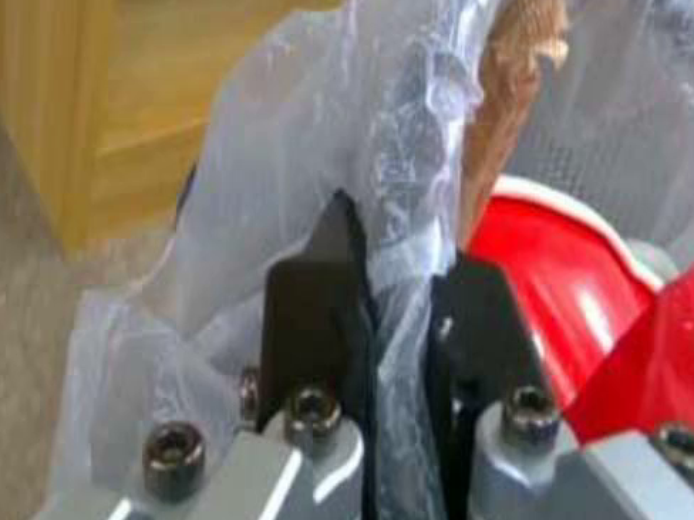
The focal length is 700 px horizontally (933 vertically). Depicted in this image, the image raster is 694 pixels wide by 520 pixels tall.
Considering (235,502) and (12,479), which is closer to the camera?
(235,502)

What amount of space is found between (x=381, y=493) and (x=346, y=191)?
4.7 cm

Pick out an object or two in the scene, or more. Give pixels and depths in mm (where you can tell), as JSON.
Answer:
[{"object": "wooden stick", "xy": [506, 95], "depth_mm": 152}, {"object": "red bowl", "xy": [555, 266]}, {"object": "clear bag", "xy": [371, 95]}]

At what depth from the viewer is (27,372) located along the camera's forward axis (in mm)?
538

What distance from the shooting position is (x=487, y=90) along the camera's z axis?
152 millimetres

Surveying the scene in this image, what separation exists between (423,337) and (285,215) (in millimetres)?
50

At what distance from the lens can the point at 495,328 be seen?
10.9 centimetres

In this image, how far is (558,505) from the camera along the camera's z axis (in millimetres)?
88

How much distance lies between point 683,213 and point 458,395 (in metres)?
0.178

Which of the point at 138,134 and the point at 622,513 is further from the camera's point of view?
the point at 138,134

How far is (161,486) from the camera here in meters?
0.089

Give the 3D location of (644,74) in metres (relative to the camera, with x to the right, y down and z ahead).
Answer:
(0.092, -0.044, 0.220)

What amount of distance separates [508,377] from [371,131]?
43 mm

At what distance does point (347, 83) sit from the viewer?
0.142 m

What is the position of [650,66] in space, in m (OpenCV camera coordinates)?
(0.094, -0.045, 0.219)

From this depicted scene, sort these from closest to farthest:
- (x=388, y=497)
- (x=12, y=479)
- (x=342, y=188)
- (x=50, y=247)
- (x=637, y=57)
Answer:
(x=388, y=497) → (x=342, y=188) → (x=637, y=57) → (x=12, y=479) → (x=50, y=247)

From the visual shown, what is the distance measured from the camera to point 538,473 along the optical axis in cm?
9.0

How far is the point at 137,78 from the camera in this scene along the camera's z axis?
67.8 cm
